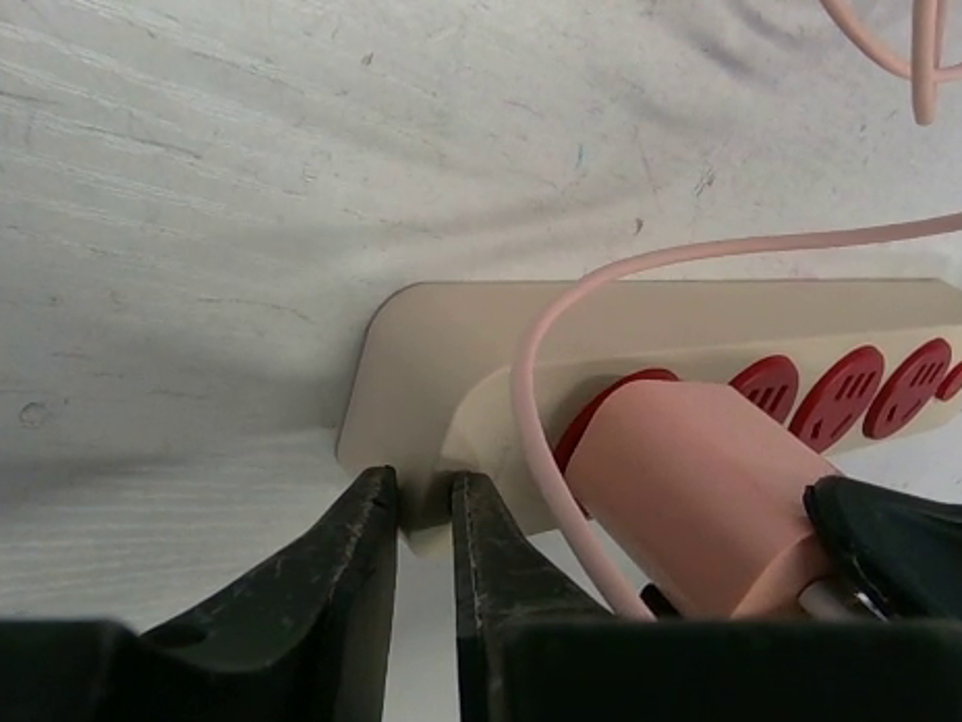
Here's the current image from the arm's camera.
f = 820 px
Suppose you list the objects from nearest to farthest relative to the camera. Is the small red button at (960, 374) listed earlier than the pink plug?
no
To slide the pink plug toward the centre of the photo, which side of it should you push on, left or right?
right
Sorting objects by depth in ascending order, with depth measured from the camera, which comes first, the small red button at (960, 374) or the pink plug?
the pink plug
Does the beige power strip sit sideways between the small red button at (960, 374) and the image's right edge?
no
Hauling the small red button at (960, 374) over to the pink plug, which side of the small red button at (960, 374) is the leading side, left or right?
left
